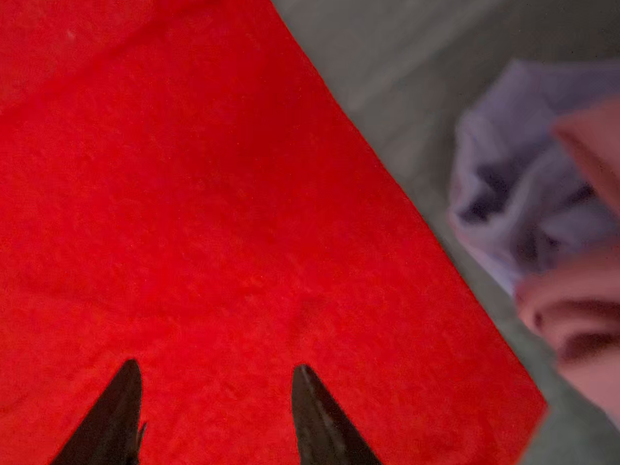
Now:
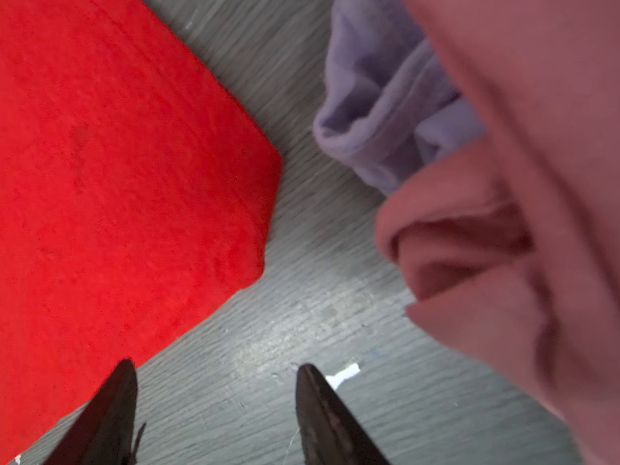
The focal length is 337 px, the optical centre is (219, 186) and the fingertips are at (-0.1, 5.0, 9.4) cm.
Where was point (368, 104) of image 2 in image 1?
[494, 203]
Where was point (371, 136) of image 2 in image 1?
[509, 231]
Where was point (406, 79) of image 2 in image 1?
[531, 188]
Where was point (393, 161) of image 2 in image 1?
[516, 250]
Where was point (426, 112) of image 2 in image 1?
[544, 214]
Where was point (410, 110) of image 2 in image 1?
[533, 211]
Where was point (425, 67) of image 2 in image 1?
[544, 181]
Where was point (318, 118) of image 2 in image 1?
[454, 209]
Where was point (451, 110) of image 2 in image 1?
[568, 215]
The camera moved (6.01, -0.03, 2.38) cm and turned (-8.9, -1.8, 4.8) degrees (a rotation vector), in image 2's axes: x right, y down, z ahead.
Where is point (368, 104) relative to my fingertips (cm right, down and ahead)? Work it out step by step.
Same point in image 1: (494, 203)
Lens distortion: small
Without the rotation = (494, 203) rotated by (8.9, 1.8, -4.8) degrees = (513, 126)
Parallax in x = 513 - 368 = 145 px
Pixels from centre = 513 - 219 = 294 px
Depth = (focal length * move right - pixels from centre * move ahead) / parallax = (337 * 6.01 - 294 * 2.38) / 145 = (2025.37 - 699.72) / 145 = 1325.65 / 145 = 9.1 cm
Right of the camera = (x - centre x) * depth / focal length = (368 - 219) * 9.1 / 337 = 4.0 cm
Down from the camera = (y - centre y) * depth / focal length = (104 - 186) * 9.1 / 337 = -2.2 cm
Offset = (right, down, depth) - fingertips = (4.0, -2.2, 9.1) - (-0.1, 5.0, 9.4) = (4.1, -7.2, -0.3) cm
Between the fingers? no
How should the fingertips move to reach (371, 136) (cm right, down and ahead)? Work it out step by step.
Same point in image 1: (509, 231)
Lens distortion: small
Without the rotation = (509, 231) rotated by (8.9, 1.8, -4.8) degrees = (528, 154)
Parallax in x = 528 - 371 = 157 px
Pixels from centre = 528 - 219 = 309 px
Depth = (focal length * move right - pixels from centre * move ahead) / parallax = (337 * 6.01 - 309 * 2.38) / 157 = (2025.37 - 735.42) / 157 = 1289.95 / 157 = 8.2 cm
Right of the camera = (x - centre x) * depth / focal length = (371 - 219) * 8.2 / 337 = 3.7 cm
Down from the camera = (y - centre y) * depth / focal length = (136 - 186) * 8.2 / 337 = -1.2 cm
Offset = (right, down, depth) - fingertips = (3.7, -1.2, 8.2) - (-0.1, 5.0, 9.4) = (3.8, -6.2, -1.2) cm
Between the fingers? no
